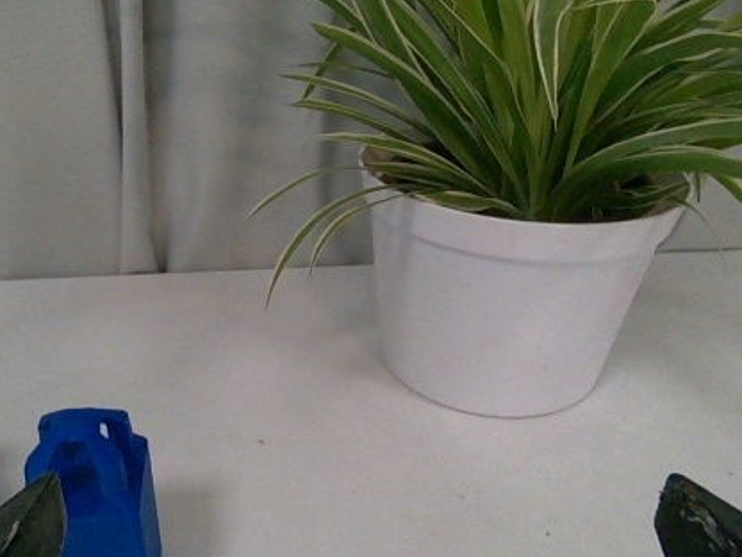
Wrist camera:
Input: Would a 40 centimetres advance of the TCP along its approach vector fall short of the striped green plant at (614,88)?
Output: no
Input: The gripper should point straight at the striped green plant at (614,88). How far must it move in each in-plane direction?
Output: 14.2 centimetres to the right / 0.3 centimetres up
